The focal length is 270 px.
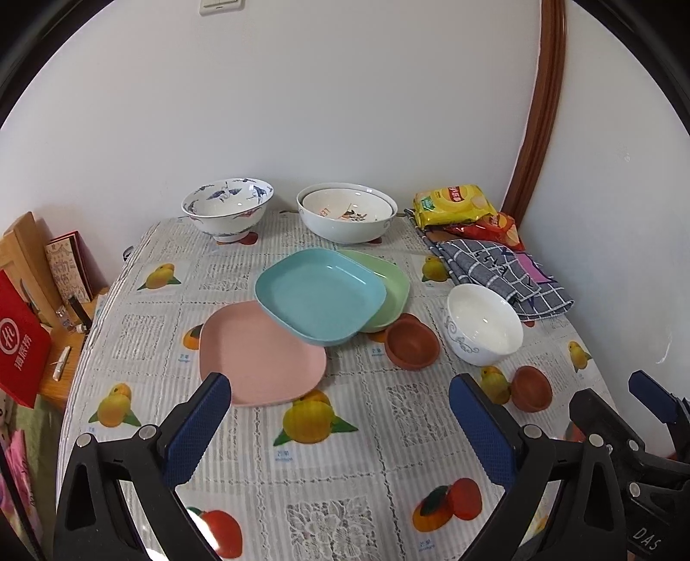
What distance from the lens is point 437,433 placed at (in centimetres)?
25.5

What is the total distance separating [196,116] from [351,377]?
579 millimetres

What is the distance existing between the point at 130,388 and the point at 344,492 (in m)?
0.28

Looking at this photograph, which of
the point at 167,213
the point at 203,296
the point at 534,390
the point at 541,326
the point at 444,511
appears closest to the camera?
the point at 444,511

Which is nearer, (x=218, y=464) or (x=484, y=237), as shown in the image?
(x=218, y=464)

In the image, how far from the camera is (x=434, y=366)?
0.32 m

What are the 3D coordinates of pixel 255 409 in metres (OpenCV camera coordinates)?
(-0.091, 0.117, 0.258)

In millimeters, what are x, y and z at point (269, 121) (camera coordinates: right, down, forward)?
(-147, -373, 447)

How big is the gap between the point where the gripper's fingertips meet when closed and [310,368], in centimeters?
16.7

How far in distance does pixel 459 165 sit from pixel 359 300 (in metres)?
0.52

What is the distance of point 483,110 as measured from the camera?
47.1cm

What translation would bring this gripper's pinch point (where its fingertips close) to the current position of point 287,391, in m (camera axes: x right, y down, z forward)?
(-0.057, 0.063, 0.142)

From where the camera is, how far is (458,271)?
432 mm

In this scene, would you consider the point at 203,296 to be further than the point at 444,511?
Yes

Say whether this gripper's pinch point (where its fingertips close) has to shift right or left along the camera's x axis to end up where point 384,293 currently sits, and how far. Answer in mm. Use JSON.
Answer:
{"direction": "right", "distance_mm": 54}

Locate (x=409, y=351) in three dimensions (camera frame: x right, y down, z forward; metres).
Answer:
(0.087, 0.065, 0.323)

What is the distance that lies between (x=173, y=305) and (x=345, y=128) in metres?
0.48

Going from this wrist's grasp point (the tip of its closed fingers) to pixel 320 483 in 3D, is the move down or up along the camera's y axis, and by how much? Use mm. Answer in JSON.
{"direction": "down", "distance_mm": 140}

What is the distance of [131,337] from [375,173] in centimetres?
59.2

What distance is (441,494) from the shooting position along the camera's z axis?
0.669 feet

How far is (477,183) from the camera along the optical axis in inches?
24.50

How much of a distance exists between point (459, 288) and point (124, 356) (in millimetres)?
478

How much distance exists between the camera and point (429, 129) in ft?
1.67

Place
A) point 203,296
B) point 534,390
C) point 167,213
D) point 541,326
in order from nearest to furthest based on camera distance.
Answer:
point 534,390, point 203,296, point 541,326, point 167,213

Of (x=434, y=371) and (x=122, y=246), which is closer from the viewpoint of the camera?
(x=434, y=371)

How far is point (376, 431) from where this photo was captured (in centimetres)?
25.6

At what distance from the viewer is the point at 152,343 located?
29.3 centimetres
